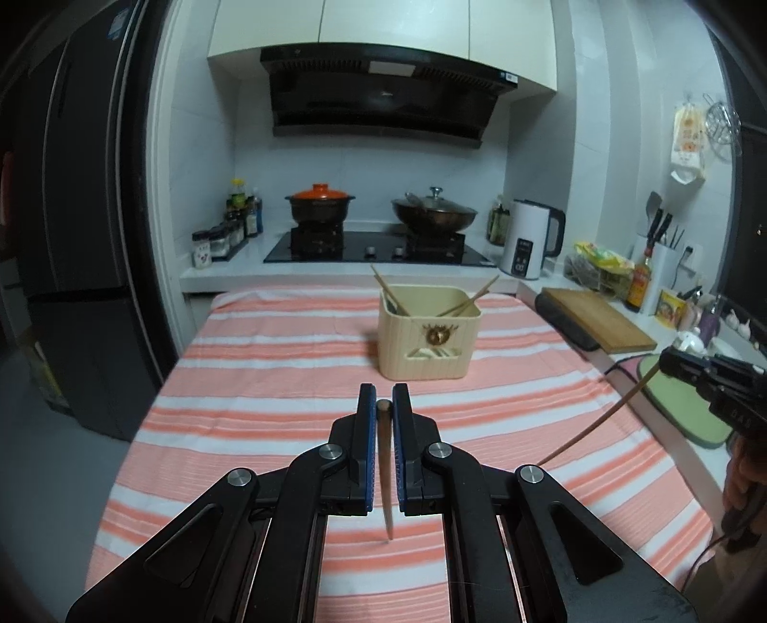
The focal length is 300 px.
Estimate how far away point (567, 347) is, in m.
0.600
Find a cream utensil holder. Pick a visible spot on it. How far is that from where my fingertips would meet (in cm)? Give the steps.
Where the fingertips would meet: pixel (380, 394), depth ≈ 13.1 cm
Cream utensil holder: pixel (419, 347), depth ≈ 46.8 cm
Forward = object depth - fingertip depth = 46.8 - 13.1 = 33.7 cm
Right of the fingertips ≈ 6.2 cm
Down from the fingertips ≈ 1.4 cm
Total distance = √(forward² + right² + down²) = √(33.7² + 6.2² + 1.4²) = 34.3 cm
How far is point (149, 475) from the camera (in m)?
0.260
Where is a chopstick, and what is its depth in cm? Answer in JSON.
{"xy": [456, 308], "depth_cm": 52.1}
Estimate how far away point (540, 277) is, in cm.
89.7
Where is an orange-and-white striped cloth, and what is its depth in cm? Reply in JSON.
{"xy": [278, 362], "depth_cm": 51.3}
